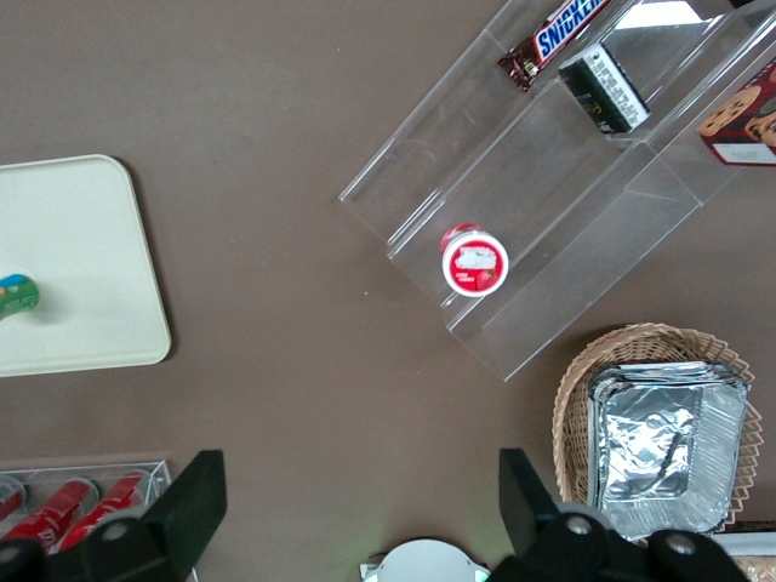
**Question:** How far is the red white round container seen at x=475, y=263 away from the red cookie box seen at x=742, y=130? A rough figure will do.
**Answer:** ~209 mm

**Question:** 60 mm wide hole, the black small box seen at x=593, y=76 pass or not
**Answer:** yes

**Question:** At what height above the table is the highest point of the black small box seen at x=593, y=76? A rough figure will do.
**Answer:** ~143 mm

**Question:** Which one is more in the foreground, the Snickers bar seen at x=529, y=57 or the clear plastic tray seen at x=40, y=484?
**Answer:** the Snickers bar

